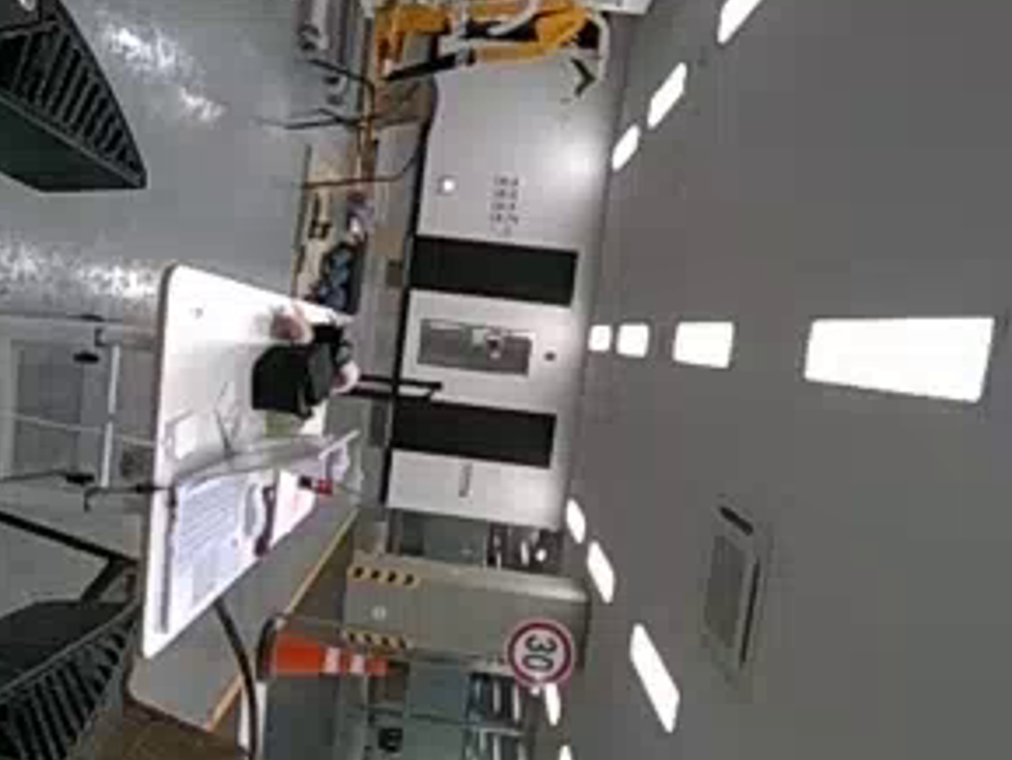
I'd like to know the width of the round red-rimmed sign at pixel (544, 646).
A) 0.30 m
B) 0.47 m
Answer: B) 0.47 m
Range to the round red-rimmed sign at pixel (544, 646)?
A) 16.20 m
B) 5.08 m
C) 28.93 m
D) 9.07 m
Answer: B) 5.08 m
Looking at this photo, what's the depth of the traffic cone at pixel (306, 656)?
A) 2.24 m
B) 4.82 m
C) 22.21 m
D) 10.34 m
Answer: B) 4.82 m
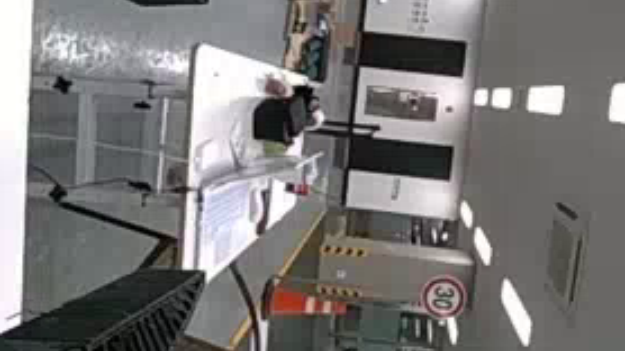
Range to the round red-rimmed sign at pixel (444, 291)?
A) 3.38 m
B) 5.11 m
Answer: B) 5.11 m
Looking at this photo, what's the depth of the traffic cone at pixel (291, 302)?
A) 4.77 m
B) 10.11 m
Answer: A) 4.77 m
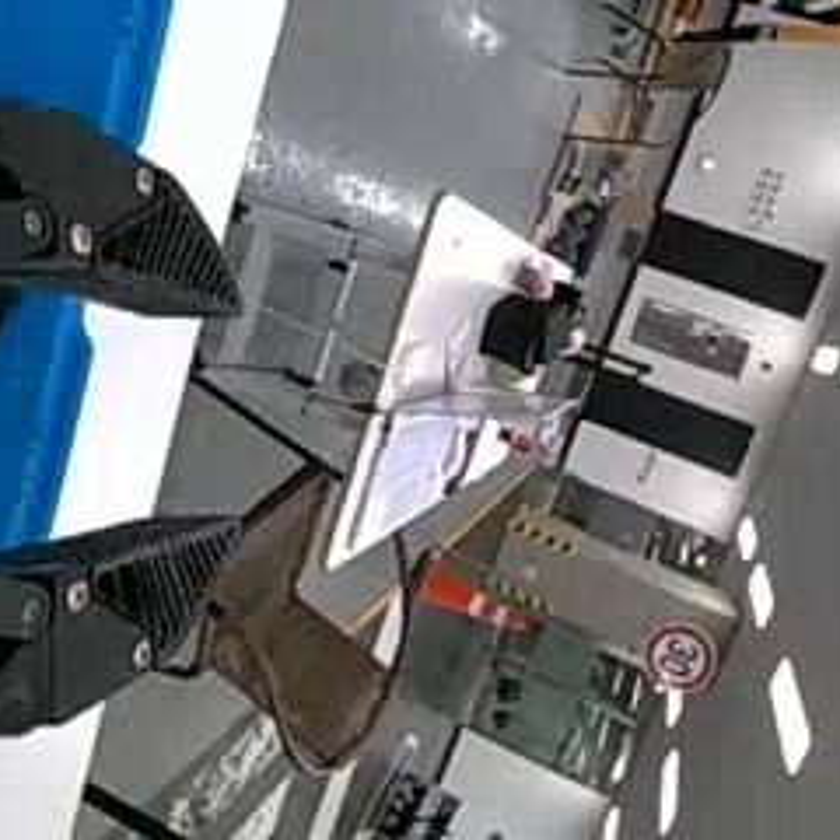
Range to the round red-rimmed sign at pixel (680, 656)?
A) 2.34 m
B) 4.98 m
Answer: B) 4.98 m
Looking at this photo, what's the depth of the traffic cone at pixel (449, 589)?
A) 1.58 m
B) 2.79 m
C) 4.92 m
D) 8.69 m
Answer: C) 4.92 m
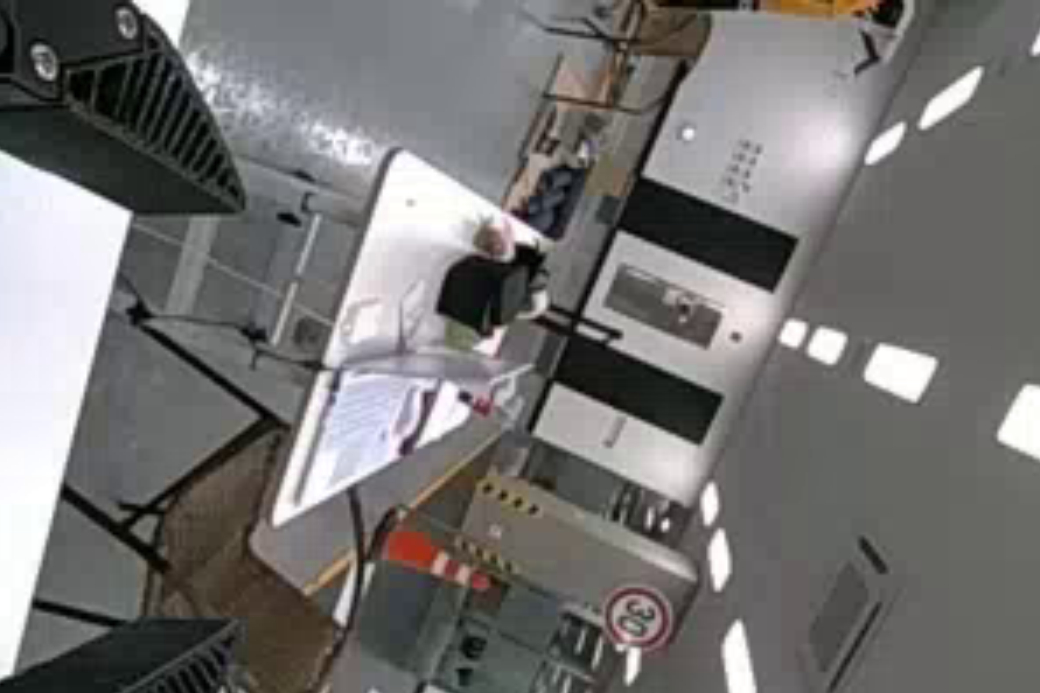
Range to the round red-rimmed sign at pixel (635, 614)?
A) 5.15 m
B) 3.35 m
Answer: A) 5.15 m
